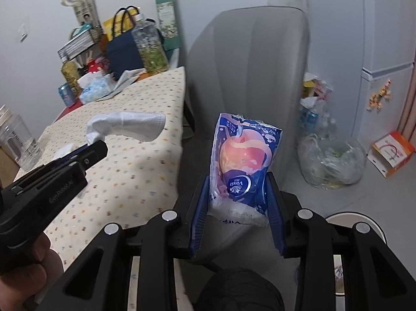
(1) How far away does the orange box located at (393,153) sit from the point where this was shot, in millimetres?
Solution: 862
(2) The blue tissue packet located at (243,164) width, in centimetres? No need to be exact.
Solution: 4
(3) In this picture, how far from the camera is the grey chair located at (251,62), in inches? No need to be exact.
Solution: 22
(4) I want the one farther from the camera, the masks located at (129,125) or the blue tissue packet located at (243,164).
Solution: masks
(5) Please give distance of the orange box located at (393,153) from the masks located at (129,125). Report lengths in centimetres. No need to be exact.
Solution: 123
